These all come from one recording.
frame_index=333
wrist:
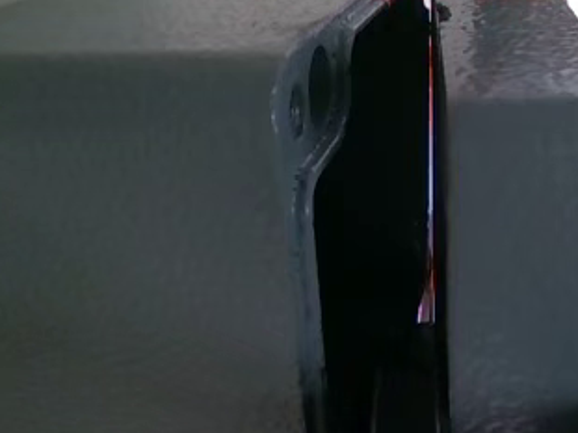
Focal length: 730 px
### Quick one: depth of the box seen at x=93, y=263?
approximately 7.3 cm

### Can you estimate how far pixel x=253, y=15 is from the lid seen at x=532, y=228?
approximately 3.6 cm

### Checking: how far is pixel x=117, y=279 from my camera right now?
approximately 7.4 cm

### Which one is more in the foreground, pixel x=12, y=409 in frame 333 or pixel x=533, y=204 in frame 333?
pixel x=533, y=204 in frame 333

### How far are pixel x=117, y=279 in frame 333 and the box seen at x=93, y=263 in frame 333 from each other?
approximately 0.3 cm

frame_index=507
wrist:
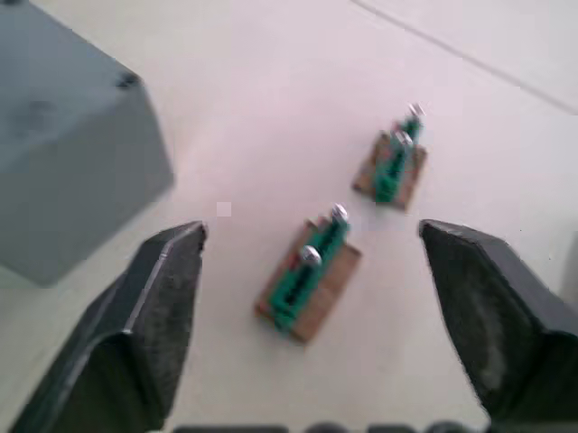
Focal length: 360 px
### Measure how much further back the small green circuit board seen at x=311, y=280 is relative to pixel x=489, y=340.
approximately 7.6 cm

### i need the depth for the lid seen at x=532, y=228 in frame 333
approximately 6.2 cm

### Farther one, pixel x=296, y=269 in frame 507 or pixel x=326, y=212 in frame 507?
pixel x=326, y=212 in frame 507

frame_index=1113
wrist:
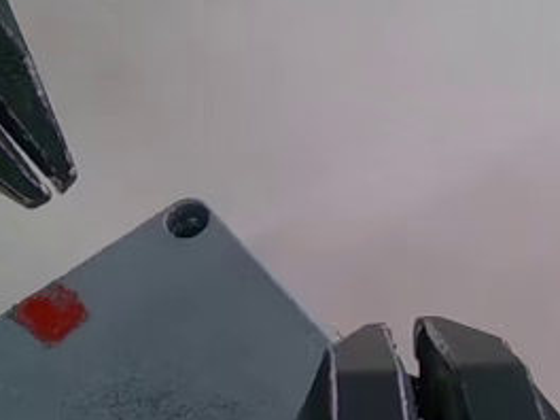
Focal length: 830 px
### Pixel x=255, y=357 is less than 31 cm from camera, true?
yes

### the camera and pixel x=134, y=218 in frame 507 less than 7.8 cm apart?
no

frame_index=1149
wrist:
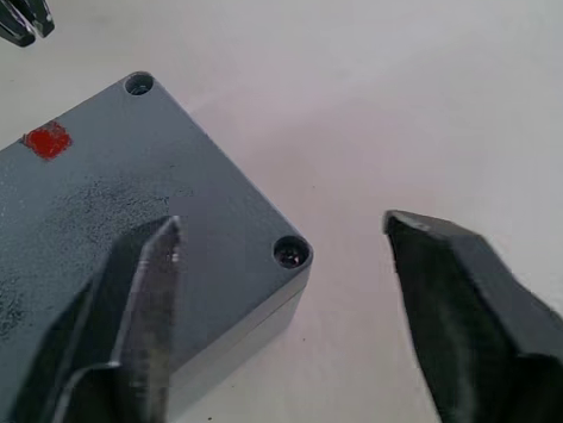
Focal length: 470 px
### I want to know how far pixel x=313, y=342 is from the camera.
approximately 15.2 cm

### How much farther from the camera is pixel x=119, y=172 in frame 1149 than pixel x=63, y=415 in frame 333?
3.2 cm

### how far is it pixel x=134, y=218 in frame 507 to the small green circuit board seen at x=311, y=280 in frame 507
approximately 8.7 cm

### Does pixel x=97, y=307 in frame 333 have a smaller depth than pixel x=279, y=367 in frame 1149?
yes

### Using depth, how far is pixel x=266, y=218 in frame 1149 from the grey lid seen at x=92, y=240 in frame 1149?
approximately 4.2 cm

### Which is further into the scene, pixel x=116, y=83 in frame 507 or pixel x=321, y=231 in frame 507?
pixel x=321, y=231 in frame 507

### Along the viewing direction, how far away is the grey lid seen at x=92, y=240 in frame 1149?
approximately 10.7 cm

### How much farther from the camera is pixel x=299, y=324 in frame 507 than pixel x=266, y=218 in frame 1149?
2.8 cm

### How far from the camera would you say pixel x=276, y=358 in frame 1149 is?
approximately 15.0 cm

